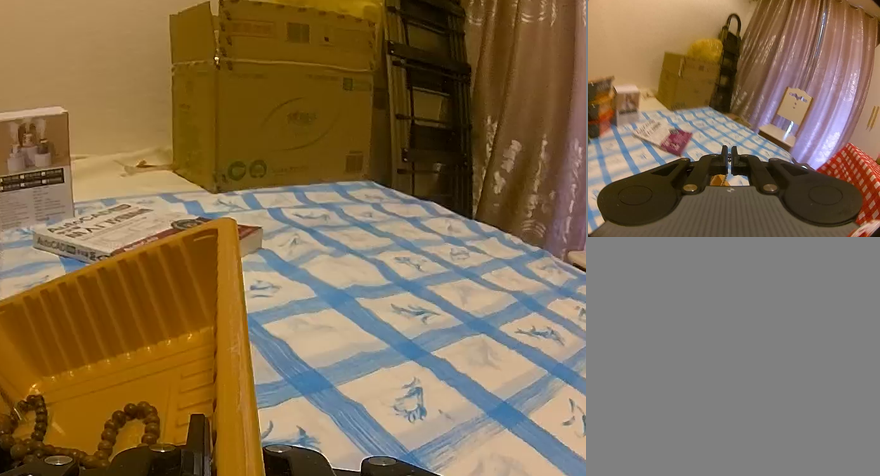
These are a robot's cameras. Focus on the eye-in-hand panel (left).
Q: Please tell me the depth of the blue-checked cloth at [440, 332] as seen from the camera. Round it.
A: 45 centimeters
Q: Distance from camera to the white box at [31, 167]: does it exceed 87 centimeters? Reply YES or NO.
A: NO
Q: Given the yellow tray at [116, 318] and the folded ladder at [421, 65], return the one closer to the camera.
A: the yellow tray
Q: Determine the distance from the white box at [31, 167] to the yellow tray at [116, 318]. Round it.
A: 47 centimeters
